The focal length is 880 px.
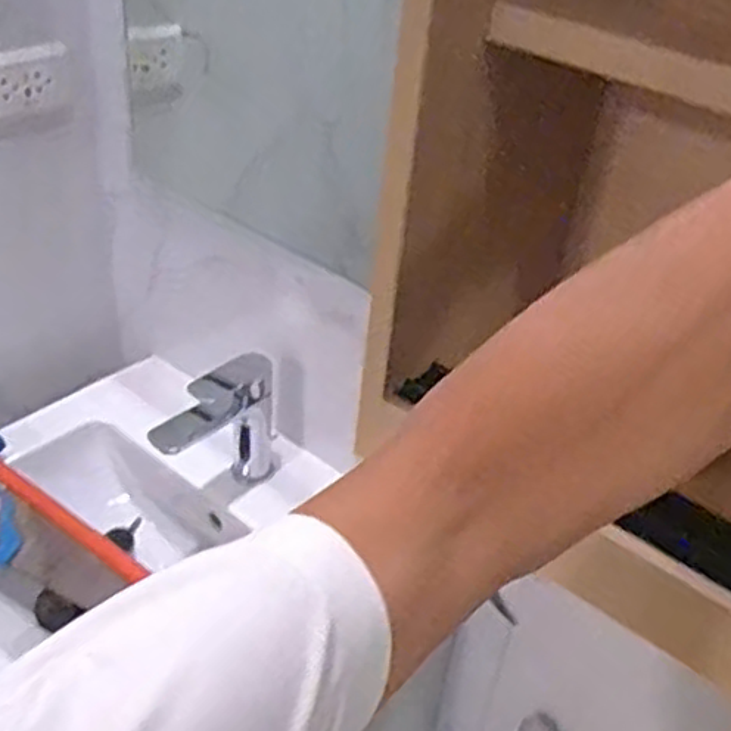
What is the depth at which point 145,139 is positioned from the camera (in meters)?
1.127

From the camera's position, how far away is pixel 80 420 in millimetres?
1117

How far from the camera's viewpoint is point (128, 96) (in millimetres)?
1071

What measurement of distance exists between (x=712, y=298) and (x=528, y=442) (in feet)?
0.218

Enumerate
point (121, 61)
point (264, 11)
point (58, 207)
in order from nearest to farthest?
point (121, 61), point (58, 207), point (264, 11)

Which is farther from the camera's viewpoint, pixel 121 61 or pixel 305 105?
pixel 305 105

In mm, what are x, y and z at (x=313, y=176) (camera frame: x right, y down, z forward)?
(-87, -312, 1464)

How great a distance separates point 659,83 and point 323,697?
507 millimetres

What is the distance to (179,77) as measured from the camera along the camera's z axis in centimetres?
115.9

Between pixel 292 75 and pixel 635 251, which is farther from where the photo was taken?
pixel 292 75

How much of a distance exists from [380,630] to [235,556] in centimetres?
4.6

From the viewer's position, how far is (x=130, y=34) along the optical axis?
1.042 meters

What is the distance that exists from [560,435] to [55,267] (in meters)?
1.065

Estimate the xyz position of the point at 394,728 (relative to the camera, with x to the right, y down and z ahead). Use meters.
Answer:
(0.034, 0.433, 1.037)

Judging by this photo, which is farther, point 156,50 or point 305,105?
point 305,105

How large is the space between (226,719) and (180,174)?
1.078m

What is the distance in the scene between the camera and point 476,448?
267 millimetres

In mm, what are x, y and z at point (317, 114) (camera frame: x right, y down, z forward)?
(-77, -404, 1428)

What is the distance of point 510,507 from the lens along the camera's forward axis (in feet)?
0.877

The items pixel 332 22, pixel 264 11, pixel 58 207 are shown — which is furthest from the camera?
pixel 332 22

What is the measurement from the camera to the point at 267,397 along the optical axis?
0.974 m

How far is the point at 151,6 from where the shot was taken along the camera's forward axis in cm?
107.0

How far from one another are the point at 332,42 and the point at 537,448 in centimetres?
128.7
